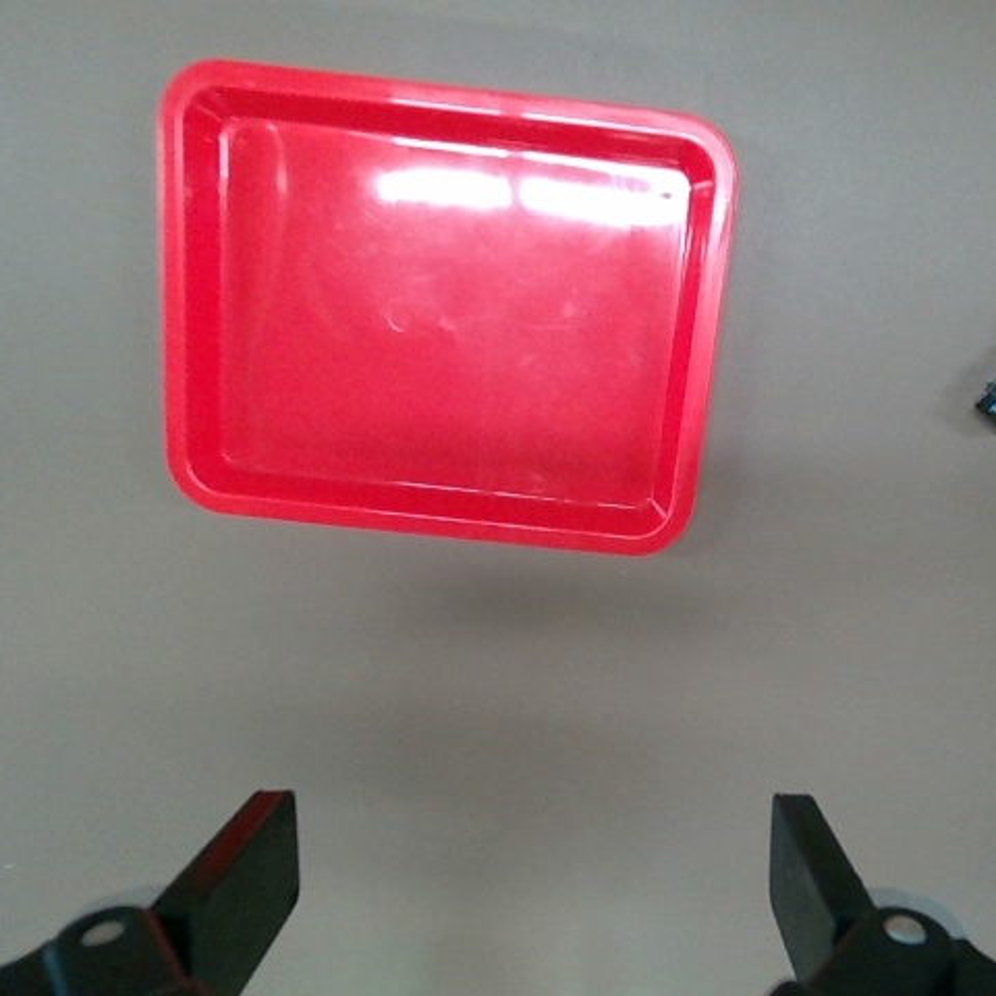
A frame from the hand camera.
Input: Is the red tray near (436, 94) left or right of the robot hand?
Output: For the red tray near (436, 94), it's left.
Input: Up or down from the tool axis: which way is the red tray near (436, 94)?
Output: It's up in the gripper's frame.
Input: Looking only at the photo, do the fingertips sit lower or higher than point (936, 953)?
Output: In the photo, the fingertips appear higher than point (936, 953).
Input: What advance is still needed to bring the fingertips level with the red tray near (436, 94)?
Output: 307 mm or so.
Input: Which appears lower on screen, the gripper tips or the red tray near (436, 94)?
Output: In the frame, the gripper tips appear lower than the red tray near (436, 94).
